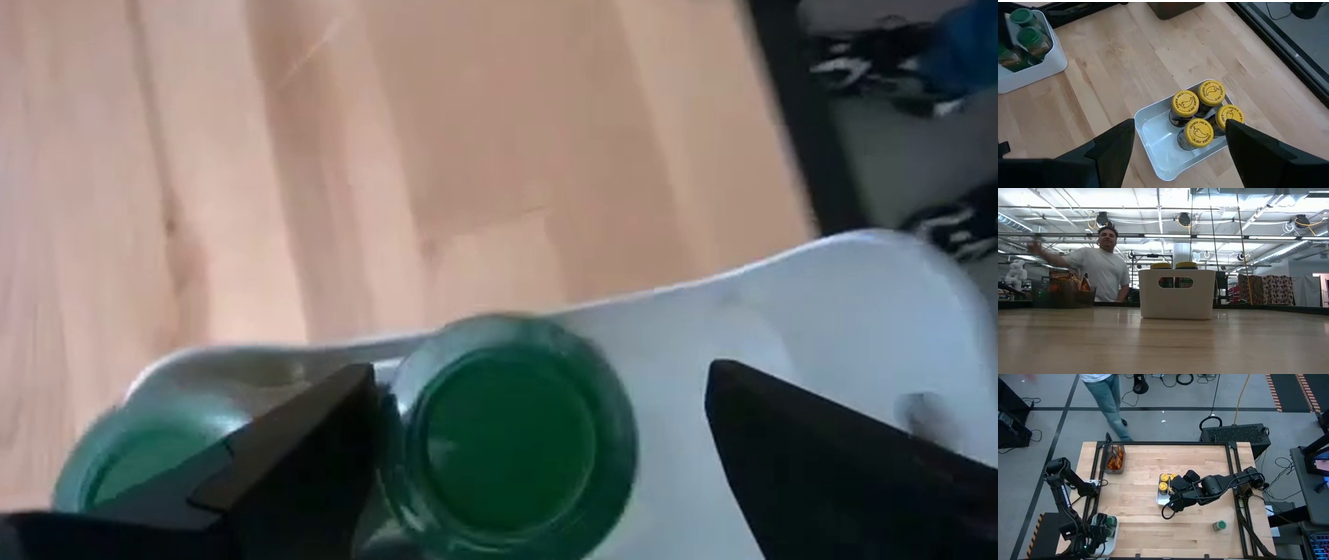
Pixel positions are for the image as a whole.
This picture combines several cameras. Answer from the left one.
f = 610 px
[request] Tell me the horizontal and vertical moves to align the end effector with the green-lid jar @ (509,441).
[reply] Left: 0.5 cm; down: 0.1 cm
